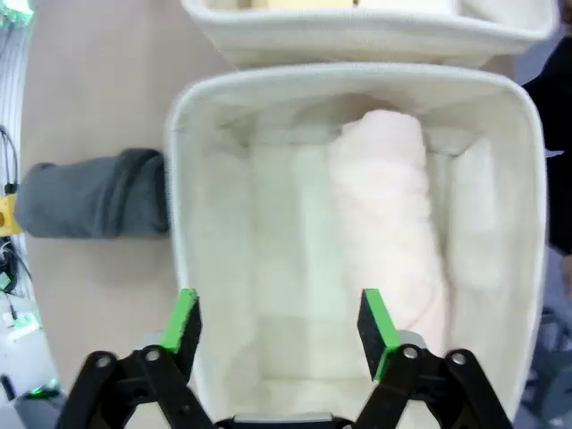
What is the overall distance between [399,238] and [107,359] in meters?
0.188

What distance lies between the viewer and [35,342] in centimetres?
49.1

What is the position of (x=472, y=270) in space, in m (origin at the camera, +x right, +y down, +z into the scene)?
(0.158, 0.042, 0.243)

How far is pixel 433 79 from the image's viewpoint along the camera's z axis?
0.152 m

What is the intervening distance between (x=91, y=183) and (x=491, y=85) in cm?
30.0

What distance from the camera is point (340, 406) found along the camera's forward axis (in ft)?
0.881

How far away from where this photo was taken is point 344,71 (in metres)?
0.152

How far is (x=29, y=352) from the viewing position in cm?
46.8

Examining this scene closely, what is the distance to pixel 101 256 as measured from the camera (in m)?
0.327

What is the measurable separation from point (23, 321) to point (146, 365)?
0.700m

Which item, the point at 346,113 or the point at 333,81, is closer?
the point at 333,81

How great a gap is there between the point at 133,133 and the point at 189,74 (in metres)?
0.083

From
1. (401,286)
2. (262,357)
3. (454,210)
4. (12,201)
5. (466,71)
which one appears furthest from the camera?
(12,201)

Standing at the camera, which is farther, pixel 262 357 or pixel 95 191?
pixel 262 357

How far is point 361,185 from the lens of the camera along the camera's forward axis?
0.212 metres

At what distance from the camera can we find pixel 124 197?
23.6 centimetres

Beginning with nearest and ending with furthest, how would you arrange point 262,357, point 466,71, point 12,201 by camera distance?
point 466,71 → point 262,357 → point 12,201

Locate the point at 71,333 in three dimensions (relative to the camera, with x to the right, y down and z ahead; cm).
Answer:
(-29.2, 15.3, 35.3)

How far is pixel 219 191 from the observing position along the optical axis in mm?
235

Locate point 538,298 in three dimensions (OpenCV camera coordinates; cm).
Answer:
(17.2, 5.3, 17.0)

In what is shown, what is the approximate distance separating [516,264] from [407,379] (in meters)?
0.173

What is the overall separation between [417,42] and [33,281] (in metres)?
0.507

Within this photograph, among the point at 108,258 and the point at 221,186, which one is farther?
the point at 108,258
